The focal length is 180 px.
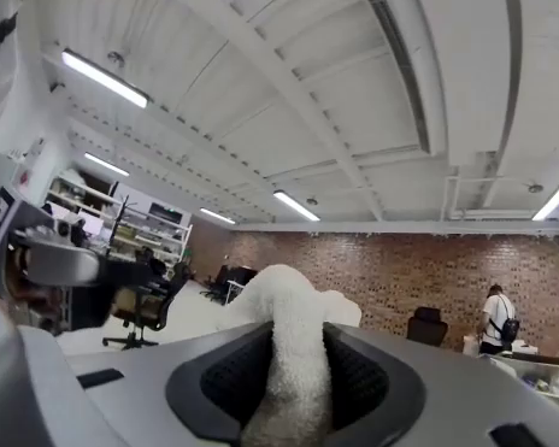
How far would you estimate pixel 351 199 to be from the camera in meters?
3.122

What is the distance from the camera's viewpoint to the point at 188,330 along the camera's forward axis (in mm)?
2494

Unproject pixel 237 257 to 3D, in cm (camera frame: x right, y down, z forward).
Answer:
(-140.8, 112.9, 604.5)

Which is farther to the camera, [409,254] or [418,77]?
[409,254]

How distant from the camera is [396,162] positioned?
1942mm

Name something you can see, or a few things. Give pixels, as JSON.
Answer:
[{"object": "white cloth", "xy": [287, 321]}]

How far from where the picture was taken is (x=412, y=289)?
250.0cm

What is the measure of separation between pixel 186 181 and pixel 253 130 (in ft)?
9.715

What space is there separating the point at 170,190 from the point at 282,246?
11.770ft

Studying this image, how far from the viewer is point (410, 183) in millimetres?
2207

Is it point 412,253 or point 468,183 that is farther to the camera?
point 412,253

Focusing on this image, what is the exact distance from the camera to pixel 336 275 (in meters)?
3.576

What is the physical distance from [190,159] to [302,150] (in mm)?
2234

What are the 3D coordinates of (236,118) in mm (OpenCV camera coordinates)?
(-542, -1279, 2055)

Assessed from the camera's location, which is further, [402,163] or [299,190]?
[299,190]

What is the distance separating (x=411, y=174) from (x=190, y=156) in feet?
11.941

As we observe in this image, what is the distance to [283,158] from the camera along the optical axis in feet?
8.576

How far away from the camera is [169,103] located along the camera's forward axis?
1953 millimetres
